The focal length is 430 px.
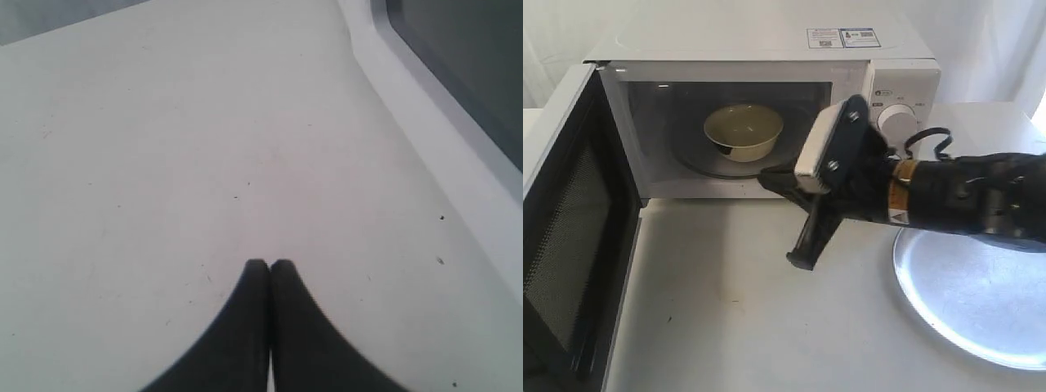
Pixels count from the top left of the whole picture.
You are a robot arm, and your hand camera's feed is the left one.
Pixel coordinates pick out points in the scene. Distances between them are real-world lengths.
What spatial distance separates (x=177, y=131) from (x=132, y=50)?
0.21m

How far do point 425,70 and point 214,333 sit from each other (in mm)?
258

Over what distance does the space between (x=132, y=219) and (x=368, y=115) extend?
0.22 meters

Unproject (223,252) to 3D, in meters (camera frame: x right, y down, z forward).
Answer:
(-0.026, 0.039, 0.305)

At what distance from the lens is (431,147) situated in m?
0.28

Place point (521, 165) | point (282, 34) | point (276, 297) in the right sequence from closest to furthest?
point (276, 297), point (521, 165), point (282, 34)

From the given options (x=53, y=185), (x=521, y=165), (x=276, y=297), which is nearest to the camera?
(x=276, y=297)

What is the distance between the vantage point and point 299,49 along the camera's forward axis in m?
0.47

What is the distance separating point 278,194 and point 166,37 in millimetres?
346

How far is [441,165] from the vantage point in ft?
0.90

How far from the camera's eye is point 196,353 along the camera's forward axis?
7.5cm

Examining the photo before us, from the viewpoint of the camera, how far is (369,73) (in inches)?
14.63

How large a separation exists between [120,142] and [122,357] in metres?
0.23

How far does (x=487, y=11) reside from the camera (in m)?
0.22

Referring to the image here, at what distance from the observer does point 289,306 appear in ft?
0.30

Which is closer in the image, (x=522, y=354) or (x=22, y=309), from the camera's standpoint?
(x=522, y=354)

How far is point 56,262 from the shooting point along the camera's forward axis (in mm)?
337

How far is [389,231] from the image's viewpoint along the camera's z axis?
283 mm

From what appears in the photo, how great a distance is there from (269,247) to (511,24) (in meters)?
0.19

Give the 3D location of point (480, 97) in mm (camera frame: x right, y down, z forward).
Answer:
(119, -54, 235)

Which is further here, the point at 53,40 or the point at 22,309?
the point at 53,40

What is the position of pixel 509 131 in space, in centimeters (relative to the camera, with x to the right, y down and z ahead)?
(12.3, -3.2, 21.6)

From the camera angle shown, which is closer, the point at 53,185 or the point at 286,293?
the point at 286,293
